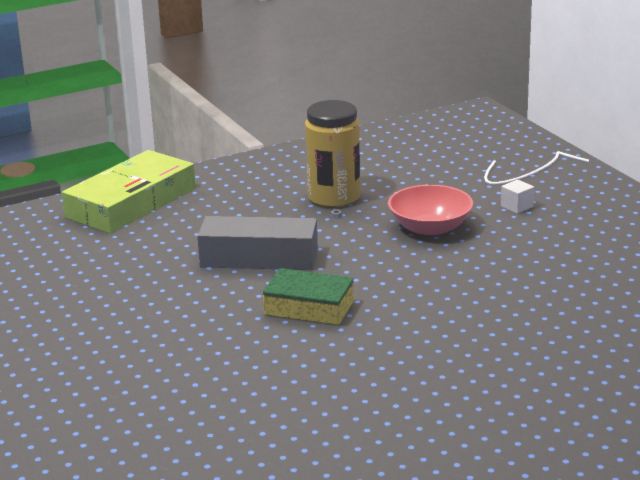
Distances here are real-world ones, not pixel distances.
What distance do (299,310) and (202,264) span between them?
0.624 ft

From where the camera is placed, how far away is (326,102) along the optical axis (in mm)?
1989

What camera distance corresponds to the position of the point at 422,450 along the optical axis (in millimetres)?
1485

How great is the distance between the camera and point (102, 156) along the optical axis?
4.08 m

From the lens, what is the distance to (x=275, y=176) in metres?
2.10

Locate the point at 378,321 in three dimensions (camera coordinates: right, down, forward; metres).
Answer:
(0.070, 0.097, 1.722)

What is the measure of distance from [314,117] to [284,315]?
336mm

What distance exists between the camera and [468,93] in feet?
14.66

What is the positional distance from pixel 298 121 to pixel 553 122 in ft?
6.55

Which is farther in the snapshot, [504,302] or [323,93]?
[323,93]

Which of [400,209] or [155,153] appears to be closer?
[400,209]

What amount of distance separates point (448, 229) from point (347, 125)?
200 millimetres

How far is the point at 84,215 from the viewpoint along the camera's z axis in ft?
6.46

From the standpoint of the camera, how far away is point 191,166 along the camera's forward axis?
2051 millimetres

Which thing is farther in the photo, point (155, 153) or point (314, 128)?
point (155, 153)

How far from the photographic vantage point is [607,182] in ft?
6.72

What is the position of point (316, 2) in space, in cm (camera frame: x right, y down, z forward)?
(-1.3, -87.5, 532.8)
